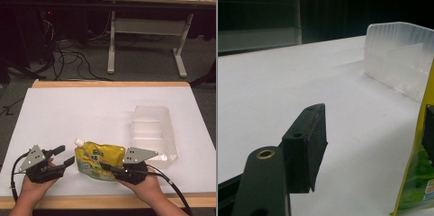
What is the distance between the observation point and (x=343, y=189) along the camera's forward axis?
0.184m

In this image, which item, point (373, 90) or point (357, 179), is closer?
point (357, 179)

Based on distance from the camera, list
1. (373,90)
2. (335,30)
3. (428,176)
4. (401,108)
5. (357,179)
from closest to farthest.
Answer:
1. (428,176)
2. (357,179)
3. (401,108)
4. (373,90)
5. (335,30)

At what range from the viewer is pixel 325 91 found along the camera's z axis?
333 millimetres

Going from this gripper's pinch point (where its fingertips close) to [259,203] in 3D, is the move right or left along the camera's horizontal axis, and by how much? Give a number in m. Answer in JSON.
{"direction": "left", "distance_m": 0.043}

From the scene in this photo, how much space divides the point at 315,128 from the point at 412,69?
0.870 ft

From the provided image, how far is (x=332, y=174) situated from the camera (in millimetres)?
198

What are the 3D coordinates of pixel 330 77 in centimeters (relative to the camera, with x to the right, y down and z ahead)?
(0.9, -5.7, 37.6)

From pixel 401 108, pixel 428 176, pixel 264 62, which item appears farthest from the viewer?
pixel 264 62

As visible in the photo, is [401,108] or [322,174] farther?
[401,108]

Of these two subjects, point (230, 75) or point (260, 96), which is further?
point (230, 75)

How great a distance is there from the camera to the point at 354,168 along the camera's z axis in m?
0.204

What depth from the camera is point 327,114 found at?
280 millimetres

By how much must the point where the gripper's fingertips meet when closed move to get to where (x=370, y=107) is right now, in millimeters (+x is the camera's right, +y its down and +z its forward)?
(42, -8, 186)

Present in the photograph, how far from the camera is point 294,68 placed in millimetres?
401

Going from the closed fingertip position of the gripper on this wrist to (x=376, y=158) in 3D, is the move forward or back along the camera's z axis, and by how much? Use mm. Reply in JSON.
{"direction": "forward", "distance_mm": 104}

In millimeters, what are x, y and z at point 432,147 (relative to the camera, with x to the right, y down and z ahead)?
(49, 18, 83)

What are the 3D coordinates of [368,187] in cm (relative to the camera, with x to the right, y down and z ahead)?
(4.1, 7.7, 18.5)

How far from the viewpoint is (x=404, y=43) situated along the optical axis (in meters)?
0.423

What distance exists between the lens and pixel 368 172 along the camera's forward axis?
0.200 meters

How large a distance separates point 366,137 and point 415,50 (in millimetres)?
253

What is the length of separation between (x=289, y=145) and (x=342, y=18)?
1905mm

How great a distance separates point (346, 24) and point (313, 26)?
31.0 centimetres

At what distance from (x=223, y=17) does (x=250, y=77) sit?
1.503 meters

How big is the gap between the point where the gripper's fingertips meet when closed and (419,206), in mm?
105

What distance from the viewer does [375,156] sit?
0.218 metres

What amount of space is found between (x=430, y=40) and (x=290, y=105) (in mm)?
314
